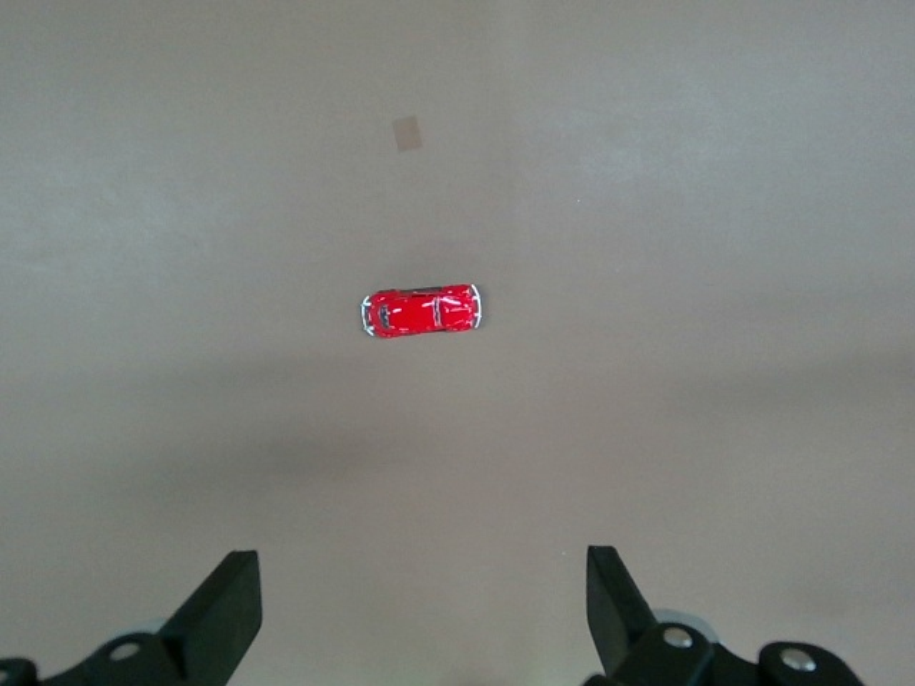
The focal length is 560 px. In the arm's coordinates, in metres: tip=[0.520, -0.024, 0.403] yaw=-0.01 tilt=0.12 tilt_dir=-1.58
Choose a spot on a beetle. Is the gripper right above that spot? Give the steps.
Beetle: pixel (419, 309)
Going straight down, the gripper lands at: (451, 331)
Error right in the image ≈ -0.029 m
Error up in the image ≈ 0.024 m
Image right, in the arm's axes = (cos(yaw), sin(yaw)) = (cos(-0.01), sin(-0.01)) = (1.000, -0.010)
Image up, in the arm's axes = (-sin(yaw), cos(yaw)) = (0.010, 1.000)
Move = error right × image right + error up × image up = -0.029 × (1.000, -0.010) + 0.024 × (0.010, 1.000) = (-0.029, 0.024) m
New position = tip + move = (0.520, -0.024) + (-0.029, 0.024) = (0.491, 0.000) m
Distance to move = √((-0.029)² + 0.024²) = 0.038 m
Lined up (within 0.02 m)? 0.038 ≥ 0.02, so no
